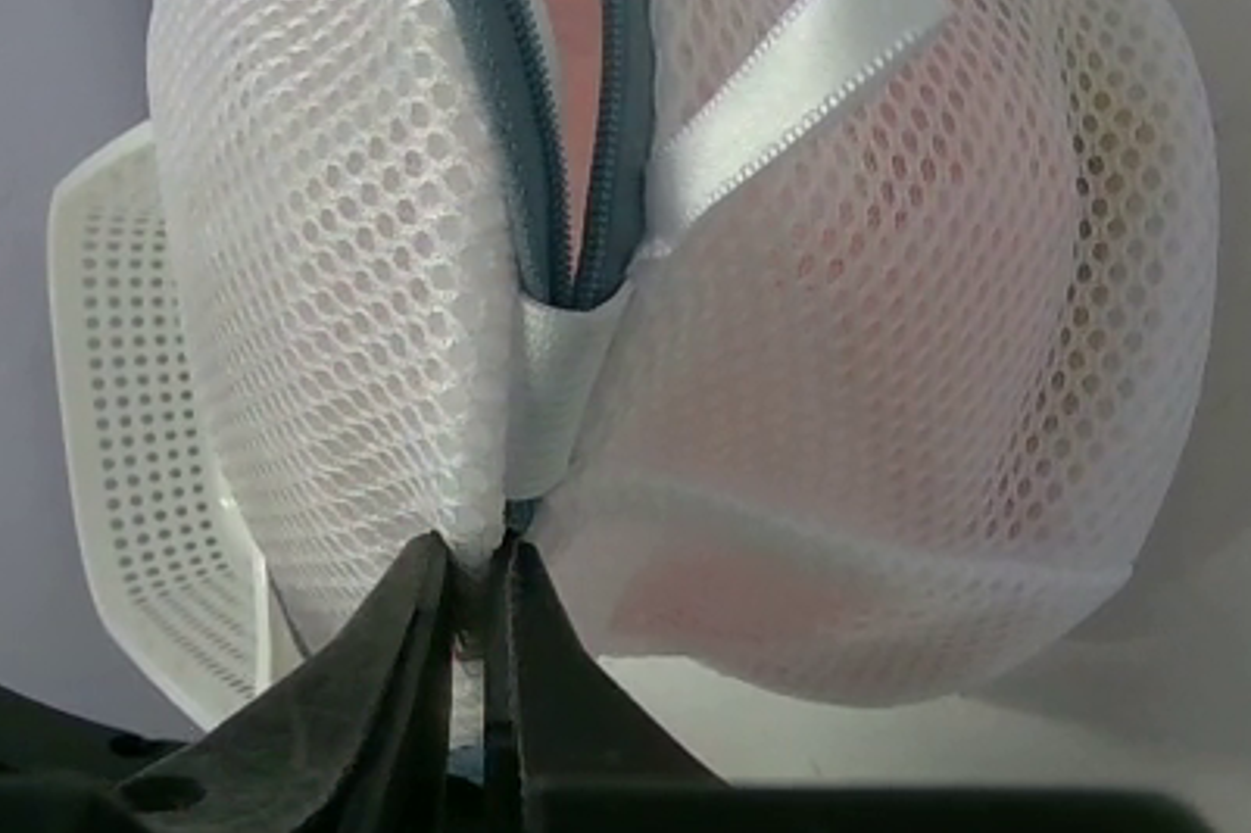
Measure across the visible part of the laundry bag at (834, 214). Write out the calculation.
Physical size ≈ 15.7 cm
Edges: (155, 145), (1216, 253)
Size in the image = sqrt((1216 - 155)^2 + (253 - 145)^2) = 1066 px
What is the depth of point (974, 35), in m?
0.156
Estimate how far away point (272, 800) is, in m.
0.074
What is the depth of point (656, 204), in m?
0.129
